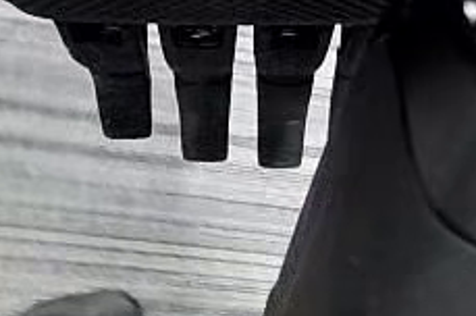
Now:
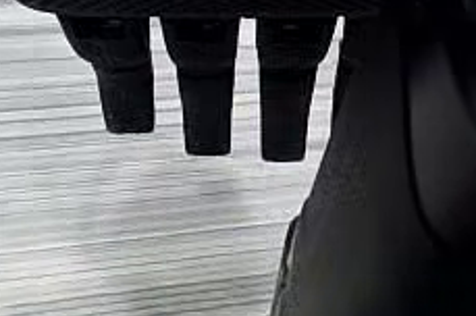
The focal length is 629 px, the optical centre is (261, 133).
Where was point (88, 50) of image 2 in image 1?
on the gripper
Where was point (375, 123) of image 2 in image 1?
on the gripper
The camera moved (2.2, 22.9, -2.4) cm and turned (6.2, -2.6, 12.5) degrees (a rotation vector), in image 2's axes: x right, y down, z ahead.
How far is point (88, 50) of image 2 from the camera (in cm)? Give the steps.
In image 1: it moves with the camera, so can't triangulate
Depth by eye ~ 12.3 cm
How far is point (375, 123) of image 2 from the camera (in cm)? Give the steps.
In image 1: it moves with the camera, so can't triangulate
Depth by eye ~ 6.9 cm
